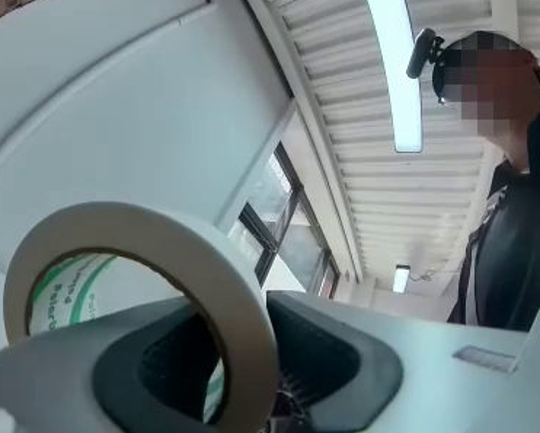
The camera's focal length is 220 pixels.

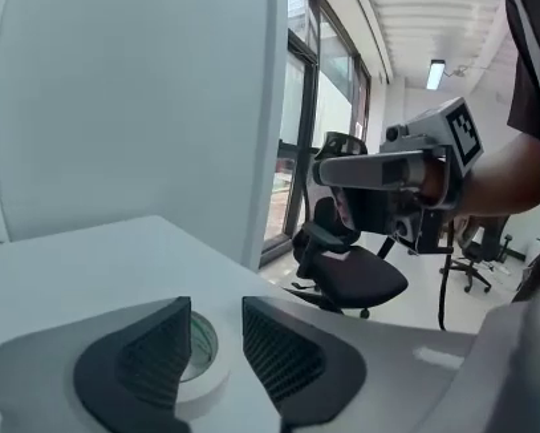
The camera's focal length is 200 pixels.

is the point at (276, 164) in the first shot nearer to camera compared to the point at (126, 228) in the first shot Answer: No.
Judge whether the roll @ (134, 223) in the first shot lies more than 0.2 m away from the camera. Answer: No.
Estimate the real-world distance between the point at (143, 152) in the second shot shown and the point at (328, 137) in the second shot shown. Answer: I get 0.97 m.
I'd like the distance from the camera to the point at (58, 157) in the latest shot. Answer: 0.27 m, roughly.
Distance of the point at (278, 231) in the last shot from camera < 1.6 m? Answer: No.
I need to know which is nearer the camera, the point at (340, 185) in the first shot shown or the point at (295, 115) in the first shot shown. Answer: The nearer one is the point at (295, 115) in the first shot shown.
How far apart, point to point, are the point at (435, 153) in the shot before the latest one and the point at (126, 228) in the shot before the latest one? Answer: It's about 2.51 m.
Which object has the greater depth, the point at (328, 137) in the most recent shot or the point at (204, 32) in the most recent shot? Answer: The point at (328, 137) in the most recent shot sits farther back.
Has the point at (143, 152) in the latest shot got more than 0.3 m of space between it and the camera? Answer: Yes.
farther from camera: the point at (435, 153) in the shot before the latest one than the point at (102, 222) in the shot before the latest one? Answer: Yes.
